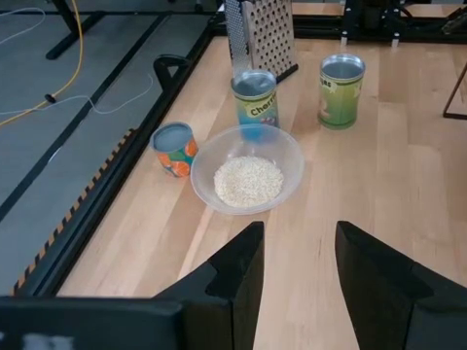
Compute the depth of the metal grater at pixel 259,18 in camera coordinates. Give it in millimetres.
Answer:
513 millimetres.
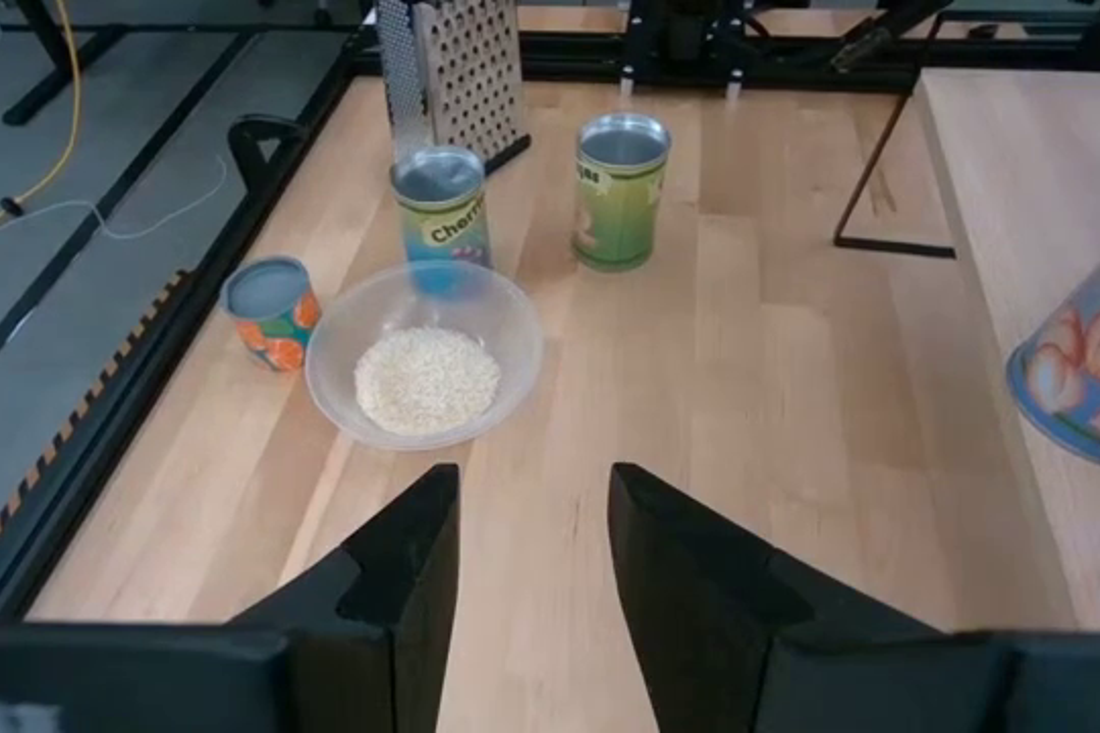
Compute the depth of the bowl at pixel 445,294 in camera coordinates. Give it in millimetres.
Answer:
485 millimetres.
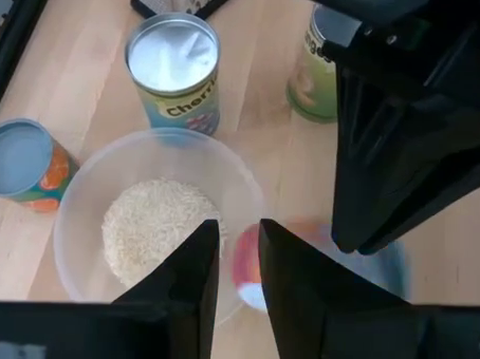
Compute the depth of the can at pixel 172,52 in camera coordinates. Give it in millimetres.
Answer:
242 millimetres.
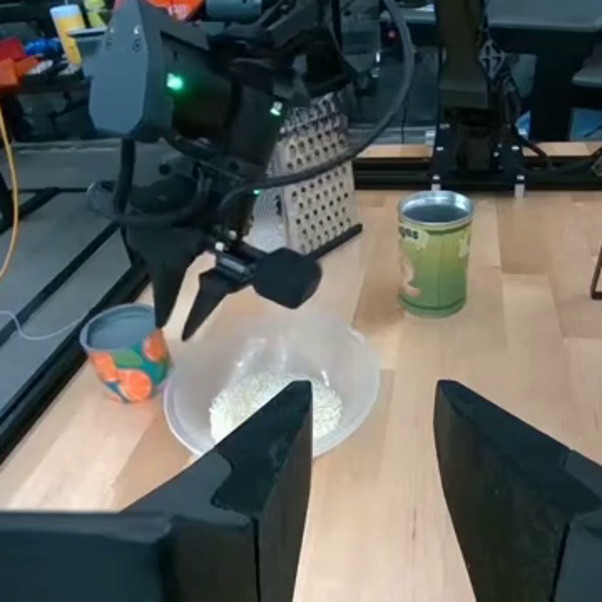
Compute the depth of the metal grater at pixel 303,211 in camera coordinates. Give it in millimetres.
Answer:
586 millimetres.
